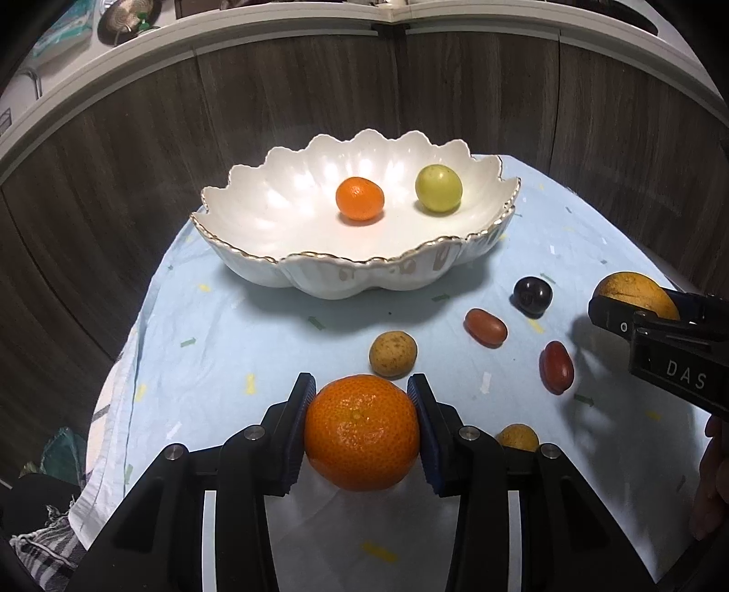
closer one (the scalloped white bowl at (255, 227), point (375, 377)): point (375, 377)
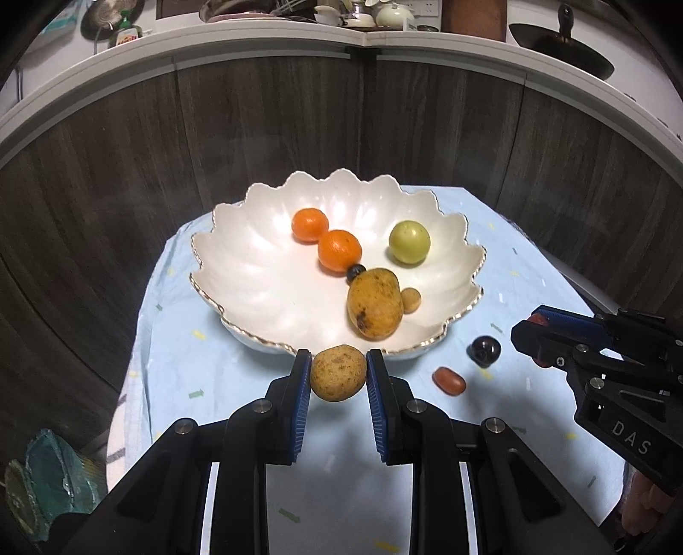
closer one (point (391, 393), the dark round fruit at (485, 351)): point (391, 393)
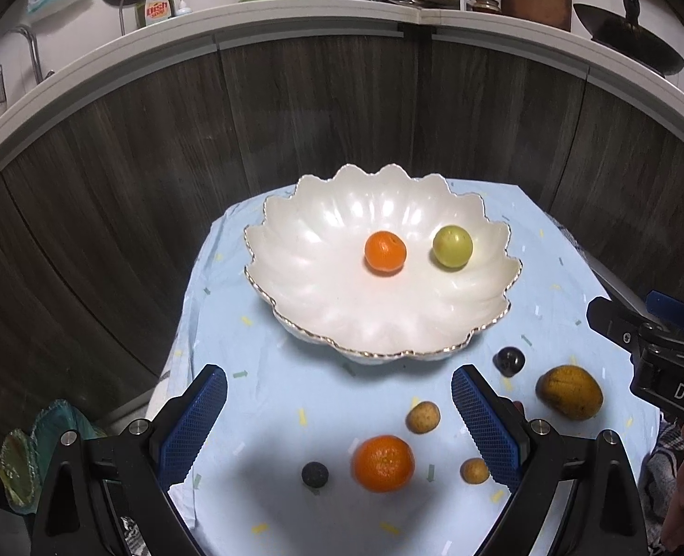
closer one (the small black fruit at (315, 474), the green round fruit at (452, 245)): the small black fruit
